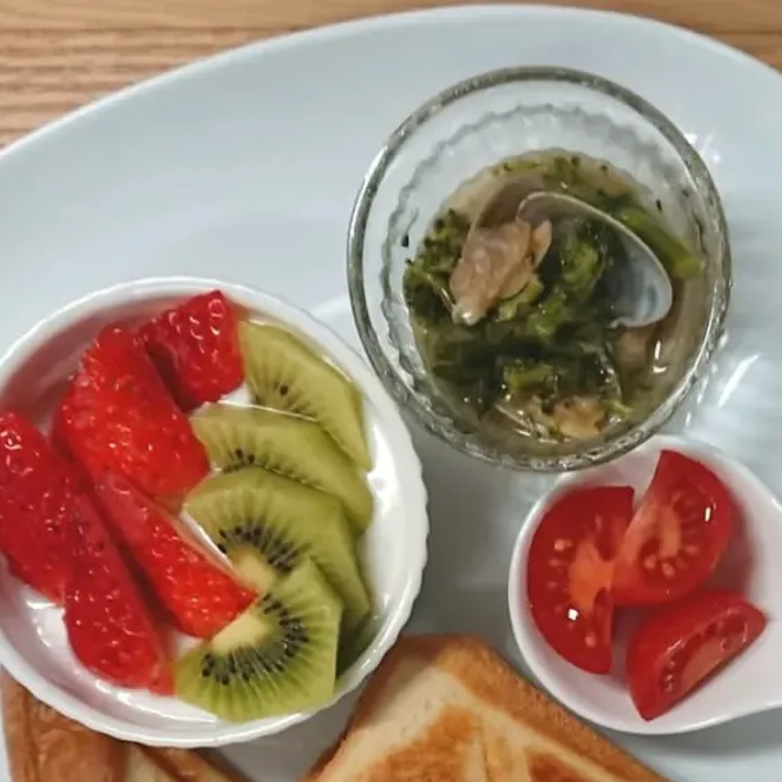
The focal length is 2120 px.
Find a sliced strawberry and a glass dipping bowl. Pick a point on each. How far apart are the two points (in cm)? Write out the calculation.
Sliced strawberry: at (110, 608), depth ≈ 39.3 cm
Glass dipping bowl: at (479, 147), depth ≈ 41.6 cm
Difference in the image plane ≈ 11.3 cm
Depth difference = 41.6 − 39.3 = 2.3 cm
Distance = √(difference in the image plane² + depth difference²) = √(11.3² + 2.3²) = 11.5 cm
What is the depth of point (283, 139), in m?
0.42
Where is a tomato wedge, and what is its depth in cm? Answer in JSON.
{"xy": [579, 573], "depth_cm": 40.7}
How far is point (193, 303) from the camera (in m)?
0.40
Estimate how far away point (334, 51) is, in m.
0.41
